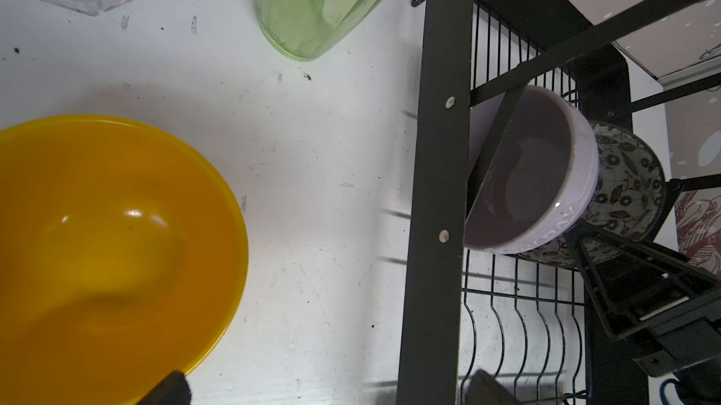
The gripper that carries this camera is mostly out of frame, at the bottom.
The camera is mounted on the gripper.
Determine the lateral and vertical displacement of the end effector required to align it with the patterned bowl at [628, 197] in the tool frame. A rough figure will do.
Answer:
Slide 0.24m to the right and 0.00m up.
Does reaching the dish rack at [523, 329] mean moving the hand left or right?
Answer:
From what I can see, right.
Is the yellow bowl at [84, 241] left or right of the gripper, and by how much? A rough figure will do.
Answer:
Estimate: 0.12m to the left.
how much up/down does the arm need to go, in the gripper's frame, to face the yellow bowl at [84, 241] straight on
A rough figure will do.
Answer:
Moving 0.01m up aligns it.
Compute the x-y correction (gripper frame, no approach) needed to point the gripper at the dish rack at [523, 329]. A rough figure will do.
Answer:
Move the gripper 0.22m to the right and 0.15m down.
